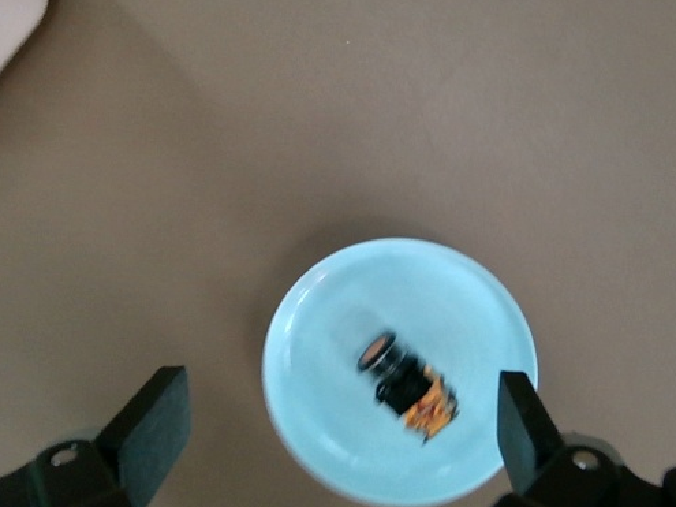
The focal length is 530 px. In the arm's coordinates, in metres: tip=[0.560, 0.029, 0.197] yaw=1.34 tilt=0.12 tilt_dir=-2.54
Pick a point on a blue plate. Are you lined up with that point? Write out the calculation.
Blue plate: at (417, 290)
Spot straight below the gripper: (390, 270)
Gap right in the picture ≈ 0.018 m
Gap up in the picture ≈ -0.013 m
Picture right, in the arm's axes = (cos(yaw), sin(yaw)) = (cos(1.34), sin(1.34)) = (0.229, 0.973)
Picture up, in the arm's axes = (-sin(yaw), cos(yaw)) = (-0.973, 0.229)
Move = gap right · picture right + gap up · picture up = 0.018 · (0.229, 0.973) + (-0.013) · (-0.973, 0.229) = (0.017, 0.015) m
Goal = tip + move = (0.560, 0.029) + (0.017, 0.015) = (0.577, 0.044) m
Length of the move = √(0.017² + 0.015²) = 0.023 m
Lined up (within 0.02 m)? 0.023 ≥ 0.02, so no
